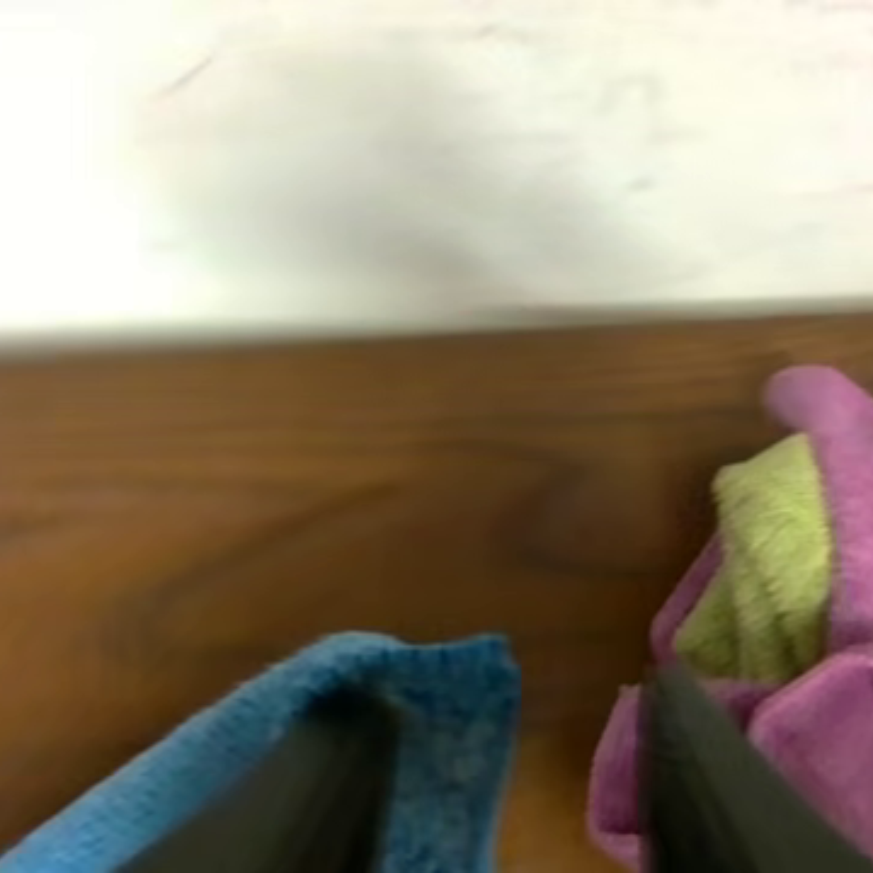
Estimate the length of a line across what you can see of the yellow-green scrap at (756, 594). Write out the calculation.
Real size ~ 7.5 cm
Opposite edges: (746, 677), (775, 444)
Apparent size = sqrt((775 - 746)**2 + (677 - 444)**2) = 235 px
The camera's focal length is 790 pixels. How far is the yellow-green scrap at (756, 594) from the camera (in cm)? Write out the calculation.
Distance from the camera = focal length * real size / apparent size = 790 * 7.5 / 235 = 25.2 cm
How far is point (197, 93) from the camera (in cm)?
24.7
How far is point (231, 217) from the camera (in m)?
0.285
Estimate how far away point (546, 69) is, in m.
0.268
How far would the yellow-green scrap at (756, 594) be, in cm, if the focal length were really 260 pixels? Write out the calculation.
Distance from the camera = focal length * real size / apparent size = 260 * 7.5 / 235 = 8.3 cm
